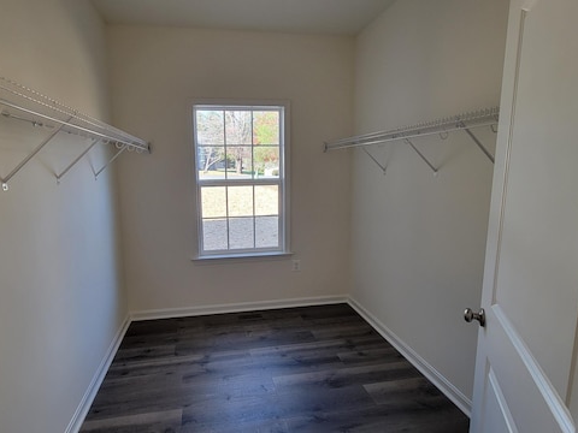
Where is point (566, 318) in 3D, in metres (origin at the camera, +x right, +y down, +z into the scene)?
(0.54, 0.20, 0.70)

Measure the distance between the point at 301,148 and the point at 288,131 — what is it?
205 millimetres

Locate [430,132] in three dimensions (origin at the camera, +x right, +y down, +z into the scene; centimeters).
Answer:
(84, -50, 210)

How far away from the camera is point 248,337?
2813 mm

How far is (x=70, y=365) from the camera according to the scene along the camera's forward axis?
1712 millimetres

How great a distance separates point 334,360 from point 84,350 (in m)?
1.69

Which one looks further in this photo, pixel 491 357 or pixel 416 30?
pixel 416 30

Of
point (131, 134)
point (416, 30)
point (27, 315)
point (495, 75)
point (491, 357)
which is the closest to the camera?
point (491, 357)

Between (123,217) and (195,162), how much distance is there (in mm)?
808

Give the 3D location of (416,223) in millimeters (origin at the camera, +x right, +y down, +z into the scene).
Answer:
(892, 47, 2471)

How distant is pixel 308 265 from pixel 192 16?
2.45 meters

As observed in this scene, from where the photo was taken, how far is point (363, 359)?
2.56 meters

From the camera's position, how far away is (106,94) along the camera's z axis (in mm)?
2579

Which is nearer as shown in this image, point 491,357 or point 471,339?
point 491,357

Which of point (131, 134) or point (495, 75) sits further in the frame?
point (131, 134)

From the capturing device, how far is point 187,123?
294 centimetres

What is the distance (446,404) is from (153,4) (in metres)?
3.33

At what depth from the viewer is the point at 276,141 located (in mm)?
3269

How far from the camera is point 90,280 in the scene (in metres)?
2.09

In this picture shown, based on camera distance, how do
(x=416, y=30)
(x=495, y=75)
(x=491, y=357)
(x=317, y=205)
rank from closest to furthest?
(x=491, y=357) → (x=495, y=75) → (x=416, y=30) → (x=317, y=205)

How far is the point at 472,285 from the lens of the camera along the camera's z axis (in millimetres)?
1957

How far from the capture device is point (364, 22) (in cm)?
292

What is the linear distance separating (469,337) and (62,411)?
2209 millimetres
